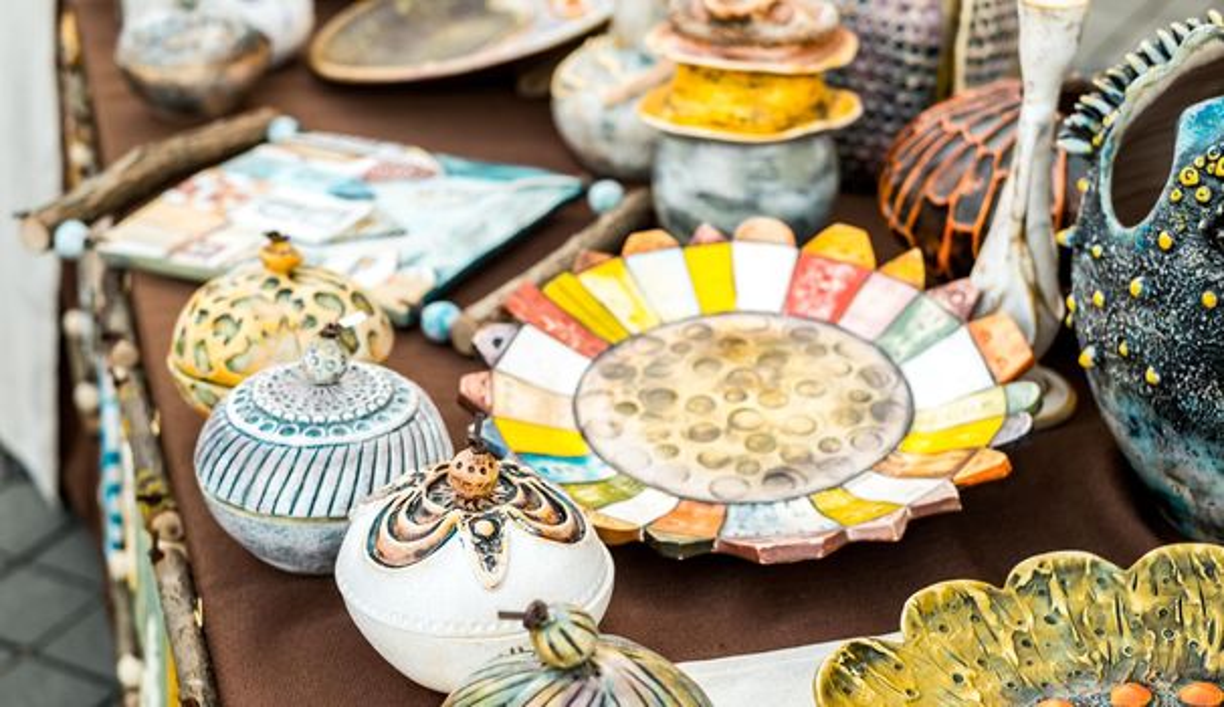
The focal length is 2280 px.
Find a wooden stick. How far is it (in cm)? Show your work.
Position in the image: (146, 174)
Edge pixels: (21, 233), (277, 112)
Size in pixels = sqrt((277 - 21)^2 + (233 - 112)^2) = 283 px
Physical size ≈ 19.6 cm
Distance = focal length * physical size / size in pixels = 2280 * 19.6 / 283 = 157.9 cm
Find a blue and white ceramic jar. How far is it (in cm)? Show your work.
Position in the image: (312, 451)
Edge pixels: (217, 518), (411, 382)
Size in pixels = sqrt((411 - 217)^2 + (518 - 382)^2) = 237 px
Physical size ≈ 11.8 cm
Distance = focal length * physical size / size in pixels = 2280 * 11.8 / 237 = 113.5 cm
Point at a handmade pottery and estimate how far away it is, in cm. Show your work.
Position in the image: (756, 392)
Edge pixels: (461, 384), (1039, 396)
Size in pixels = sqrt((1039 - 461)^2 + (396 - 384)^2) = 578 px
Physical size ≈ 31.8 cm
Distance = focal length * physical size / size in pixels = 2280 * 31.8 / 578 = 125.4 cm
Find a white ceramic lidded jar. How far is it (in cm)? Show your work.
Position in the image: (465, 564)
Edge pixels: (346, 604), (586, 524)
Size in pixels = sqrt((586 - 346)^2 + (604 - 524)^2) = 253 px
Physical size ≈ 11.6 cm
Distance = focal length * physical size / size in pixels = 2280 * 11.6 / 253 = 104.5 cm
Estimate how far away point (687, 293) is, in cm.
134.5
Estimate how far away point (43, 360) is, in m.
2.131
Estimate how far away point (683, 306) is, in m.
1.339
